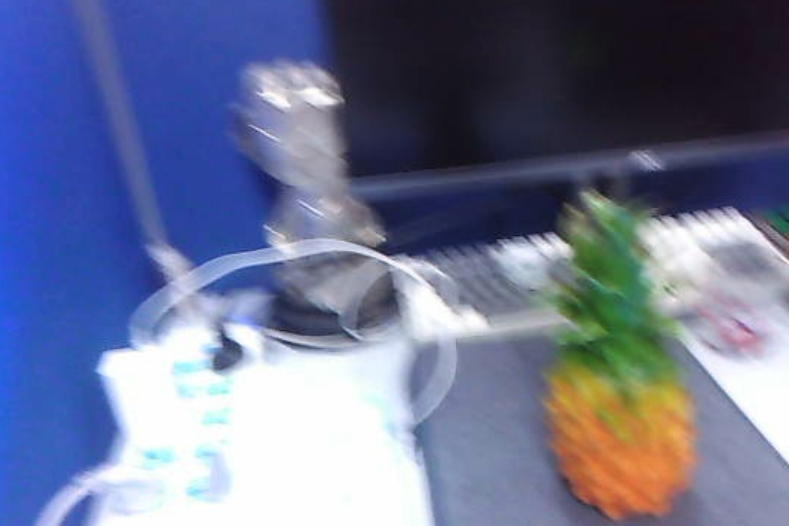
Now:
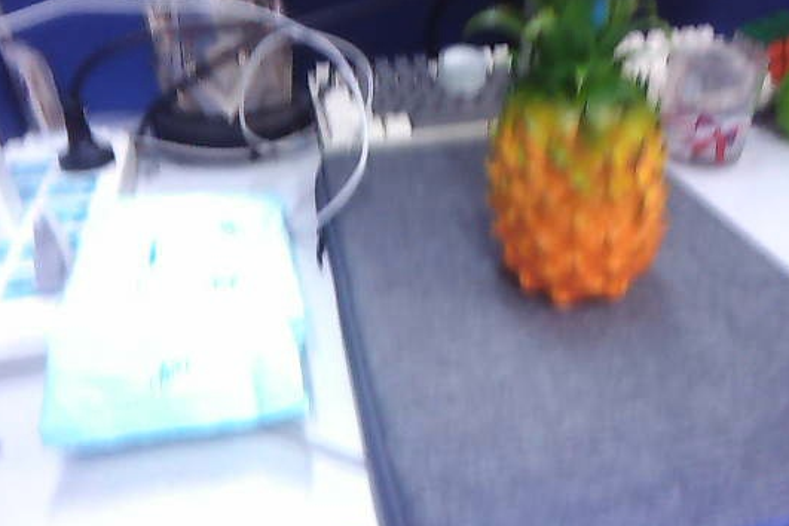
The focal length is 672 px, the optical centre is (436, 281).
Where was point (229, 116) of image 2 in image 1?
[337, 313]
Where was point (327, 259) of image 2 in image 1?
[422, 458]
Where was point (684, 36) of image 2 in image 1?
[723, 225]
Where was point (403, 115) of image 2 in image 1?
[475, 308]
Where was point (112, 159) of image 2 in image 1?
[246, 357]
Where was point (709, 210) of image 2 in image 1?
[741, 418]
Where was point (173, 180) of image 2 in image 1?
[291, 364]
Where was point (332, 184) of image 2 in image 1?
[421, 383]
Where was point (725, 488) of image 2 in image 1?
out of view
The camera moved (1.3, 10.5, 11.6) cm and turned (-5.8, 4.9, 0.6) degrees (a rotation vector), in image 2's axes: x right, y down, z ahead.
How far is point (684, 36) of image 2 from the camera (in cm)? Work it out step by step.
Match in image 1: (723, 225)
Lens distortion: small
Without the rotation = (723, 225) rotated by (5.8, -4.9, -0.6) degrees = (660, 156)
Parallax in y = 156 − 36 = 120 px
Pixels from centre = 156 − 281 = -125 px
Depth = (focal length × move down − pixels from centre × move ahead) ÷ parallax = (672 × 10.5 − (-125) × 11.6) ÷ 120 = (7056 − (-1450)) ÷ 120 = 8506 ÷ 120 = 70.9 cm
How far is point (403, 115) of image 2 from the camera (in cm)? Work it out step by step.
Match in image 1: (475, 308)
Lens distortion: small
Without the rotation = (475, 308) rotated by (5.8, -4.9, -0.6) degrees = (417, 240)
Parallax in y = 240 − 115 = 125 px
Pixels from centre = 240 − 281 = -41 px
Depth = (focal length × move down − pixels from centre × move ahead) ÷ parallax = (672 × 10.5 − (-41) × 11.6) ÷ 125 = (7056 − (-475.6)) ÷ 125 = 7531.6 ÷ 125 = 60.3 cm
